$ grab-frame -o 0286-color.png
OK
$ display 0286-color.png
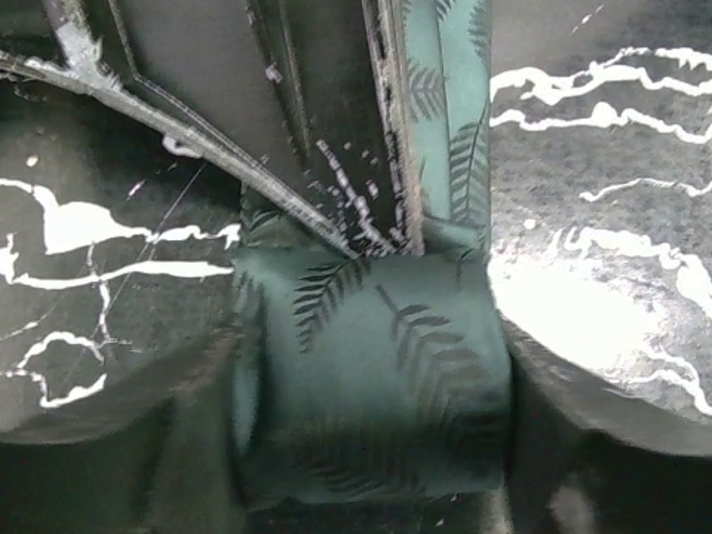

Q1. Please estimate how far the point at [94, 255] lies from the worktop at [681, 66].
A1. approximately 18.5 centimeters

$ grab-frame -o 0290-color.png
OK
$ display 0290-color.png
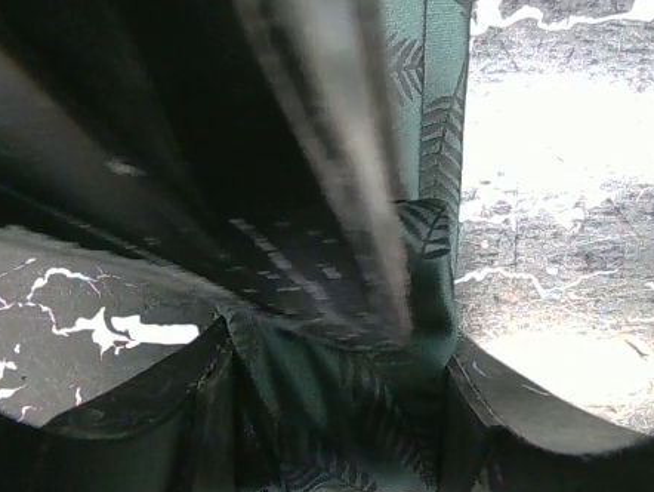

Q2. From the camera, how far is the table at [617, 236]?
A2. approximately 14.6 centimeters

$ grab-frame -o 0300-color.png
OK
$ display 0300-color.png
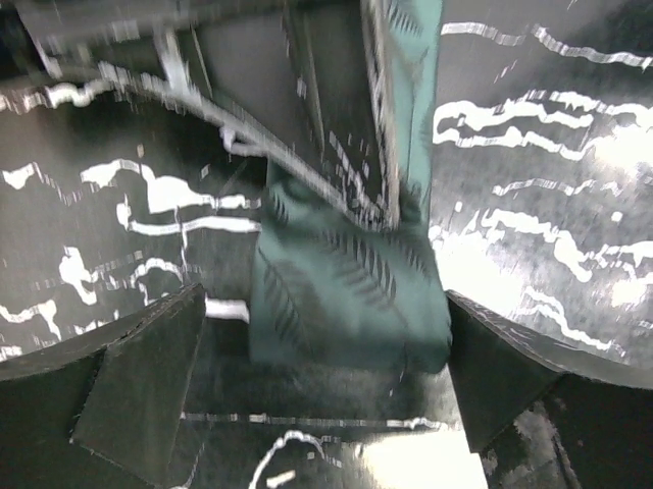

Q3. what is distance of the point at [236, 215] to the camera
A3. approximately 16.9 centimeters

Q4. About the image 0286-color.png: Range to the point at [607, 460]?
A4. approximately 6.7 centimeters

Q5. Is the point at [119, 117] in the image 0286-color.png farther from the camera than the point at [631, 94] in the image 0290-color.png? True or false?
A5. true

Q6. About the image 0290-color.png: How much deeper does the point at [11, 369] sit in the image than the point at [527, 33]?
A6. approximately 2.4 centimeters

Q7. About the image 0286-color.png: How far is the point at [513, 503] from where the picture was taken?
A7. approximately 11.3 centimeters

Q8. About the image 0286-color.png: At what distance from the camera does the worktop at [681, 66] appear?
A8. approximately 17.6 centimeters

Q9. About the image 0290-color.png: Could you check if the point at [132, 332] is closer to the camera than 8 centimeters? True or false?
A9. false

